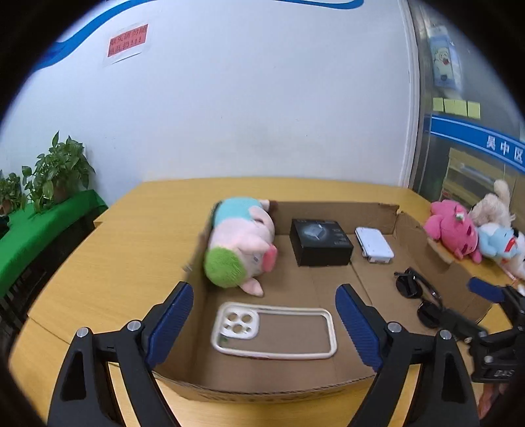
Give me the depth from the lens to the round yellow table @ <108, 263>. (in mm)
326 mm
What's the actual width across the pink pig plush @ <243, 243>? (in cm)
10.0 cm
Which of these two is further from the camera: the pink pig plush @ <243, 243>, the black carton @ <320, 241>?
The black carton
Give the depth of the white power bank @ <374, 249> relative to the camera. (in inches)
13.9 in
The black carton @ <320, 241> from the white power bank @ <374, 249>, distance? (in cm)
12.1 cm
